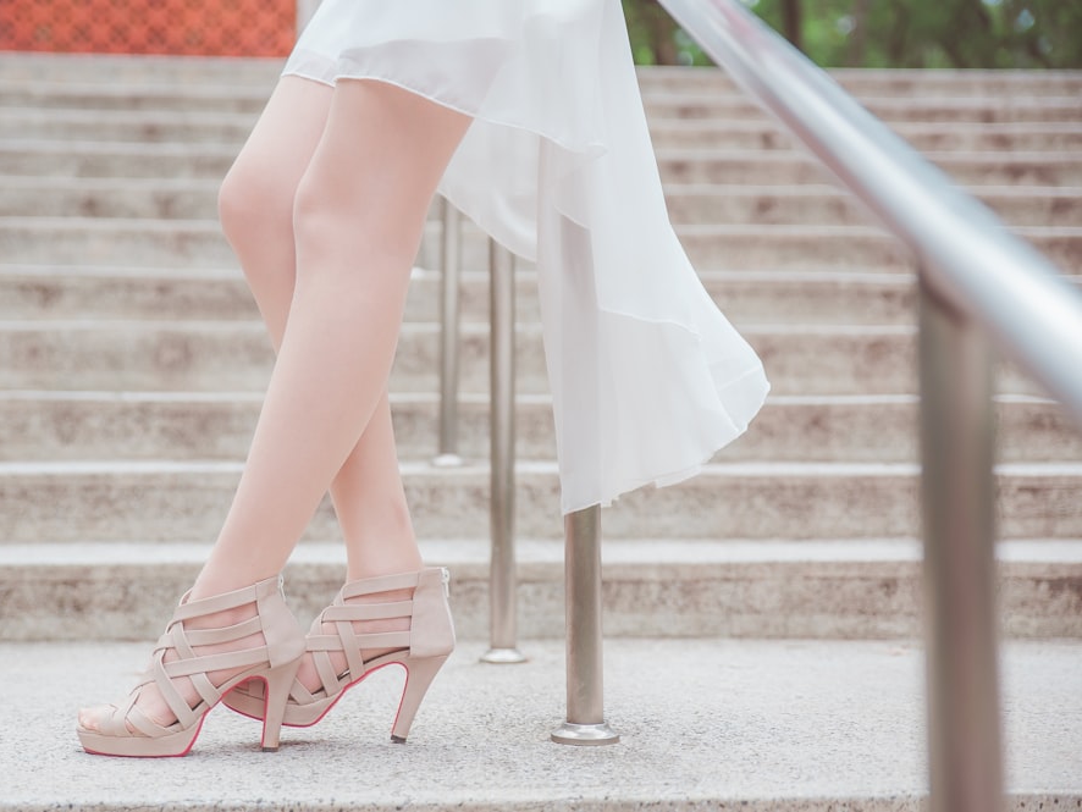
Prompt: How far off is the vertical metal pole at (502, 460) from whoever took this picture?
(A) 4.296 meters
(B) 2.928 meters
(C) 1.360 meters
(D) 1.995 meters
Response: D

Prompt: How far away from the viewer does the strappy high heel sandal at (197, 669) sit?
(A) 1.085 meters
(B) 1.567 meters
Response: B

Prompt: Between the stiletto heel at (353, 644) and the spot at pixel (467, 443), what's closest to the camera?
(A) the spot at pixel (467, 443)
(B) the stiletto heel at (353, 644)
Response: B

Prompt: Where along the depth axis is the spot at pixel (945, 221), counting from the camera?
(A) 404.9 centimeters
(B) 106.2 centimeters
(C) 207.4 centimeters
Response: B

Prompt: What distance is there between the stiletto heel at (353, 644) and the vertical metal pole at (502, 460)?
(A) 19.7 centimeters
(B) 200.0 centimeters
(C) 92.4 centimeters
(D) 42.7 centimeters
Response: D

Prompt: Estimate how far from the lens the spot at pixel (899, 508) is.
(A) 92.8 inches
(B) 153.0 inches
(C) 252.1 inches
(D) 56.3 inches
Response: A

